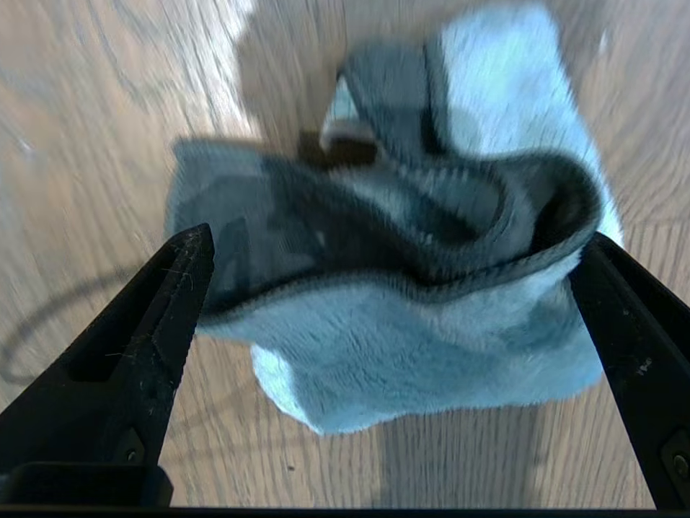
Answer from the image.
measured depth of the spot at pixel (656, 264) - 0.183 m.
measured depth of the spot at pixel (668, 66) - 0.150 m.
measured depth of the spot at pixel (74, 158) - 0.159 m.
measured depth of the spot at pixel (12, 311) - 0.184 m.
